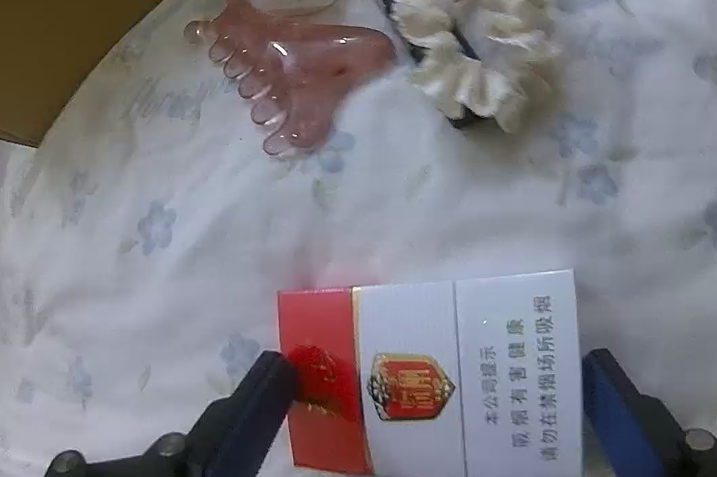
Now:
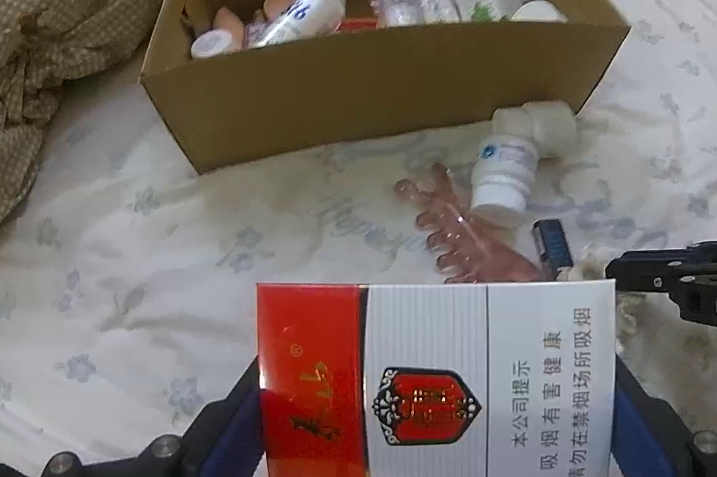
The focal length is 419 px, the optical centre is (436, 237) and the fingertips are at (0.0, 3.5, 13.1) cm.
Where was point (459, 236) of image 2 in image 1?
[256, 47]
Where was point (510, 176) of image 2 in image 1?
out of view
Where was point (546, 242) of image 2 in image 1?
out of view
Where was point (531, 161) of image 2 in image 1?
out of view
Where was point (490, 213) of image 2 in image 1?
out of view
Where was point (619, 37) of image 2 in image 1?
out of view
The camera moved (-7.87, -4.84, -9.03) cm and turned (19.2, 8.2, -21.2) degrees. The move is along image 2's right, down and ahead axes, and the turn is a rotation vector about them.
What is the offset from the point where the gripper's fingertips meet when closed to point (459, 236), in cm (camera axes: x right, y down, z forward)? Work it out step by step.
Match in image 1: (256, 47)
Lens distortion: noticeable, but triangulation still works here
Without the rotation = (256, 47) rotated by (-19.2, -8.2, 21.2) degrees = (260, 132)
Shift in x = 260 - 459 = -199 px
Pixels from centre = 260 - 436 = -176 px
Depth = (focal length * move right - pixels from centre * move ahead) / shift = (419 * (-7.87) - (-176) * (-9.03)) / (-199) = (-3297.53 - 1589.28) / (-199) = -4886.81 / (-199) = 24.6 cm
Right of the camera = (x - centre x) * depth / focal length = (459 - 436) * 24.6 / 419 = 1.4 cm
Down from the camera = (y - centre y) * depth / focal length = (236 - 237) * 24.6 / 419 = -0.1 cm
From the fingertips = (right, down, depth) - fingertips = (1.4, -0.1, 24.6) - (0.0, 3.5, 13.1) = (1.4, -3.6, 11.5) cm
Would the fingertips close on that exact spot? no
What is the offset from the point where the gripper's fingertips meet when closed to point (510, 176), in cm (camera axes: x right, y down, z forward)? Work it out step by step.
Match in image 1: out of view, so can't triangulate
Estimated depth: about 23.2 cm
Right of the camera: about 4.2 cm
Down from the camera: about -3.5 cm
From the fingertips = (right, down, depth) - fingertips = (4.2, -3.5, 23.2) - (0.0, 3.5, 13.1) = (4.2, -7.0, 10.1) cm
Would the fingertips close on that exact spot? no
